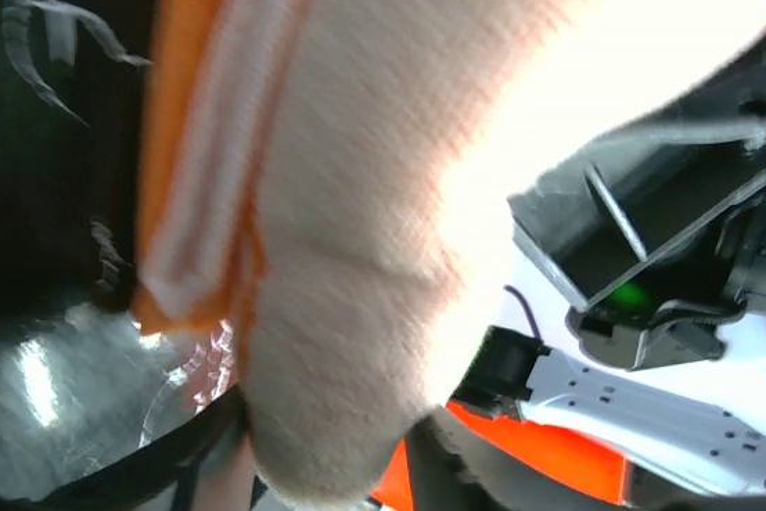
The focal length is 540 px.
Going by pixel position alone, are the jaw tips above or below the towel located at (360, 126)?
In the photo, the jaw tips are below the towel located at (360, 126).
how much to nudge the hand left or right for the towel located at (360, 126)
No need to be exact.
Estimate: 6 millimeters to the right.
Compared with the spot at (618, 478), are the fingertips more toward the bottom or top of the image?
The fingertips are nearer the top of the image than the spot at (618, 478).
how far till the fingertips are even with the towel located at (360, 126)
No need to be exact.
Still 5 millimeters.
